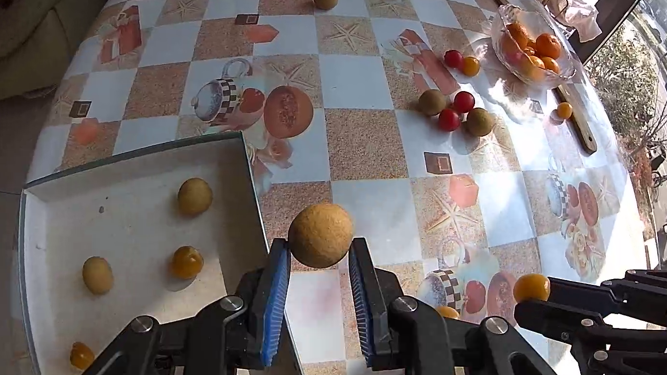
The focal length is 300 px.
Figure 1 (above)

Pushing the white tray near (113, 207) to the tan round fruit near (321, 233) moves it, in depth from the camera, closer
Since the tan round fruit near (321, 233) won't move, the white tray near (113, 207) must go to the right in the image to meet it.
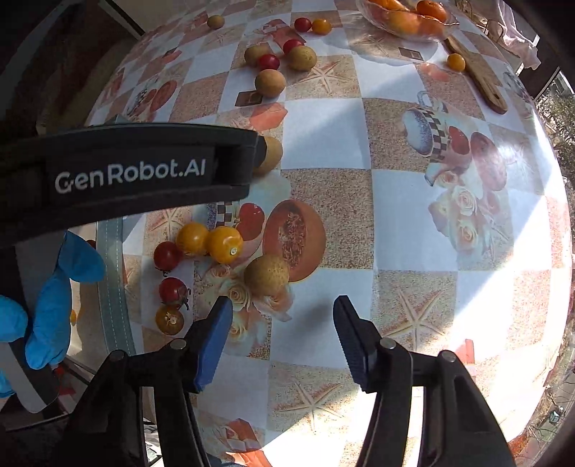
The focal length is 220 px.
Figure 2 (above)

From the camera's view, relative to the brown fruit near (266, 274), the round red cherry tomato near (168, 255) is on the left.
